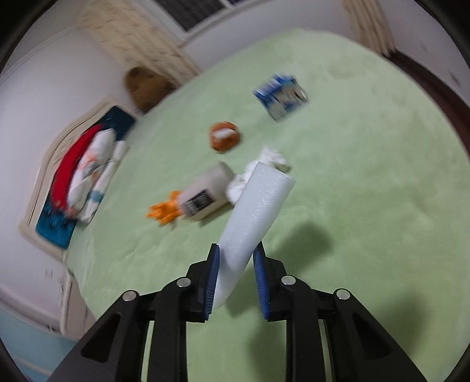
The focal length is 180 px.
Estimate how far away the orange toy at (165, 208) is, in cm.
29.5
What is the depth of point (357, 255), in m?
0.114
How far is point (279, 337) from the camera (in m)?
0.112
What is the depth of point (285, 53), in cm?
46.0
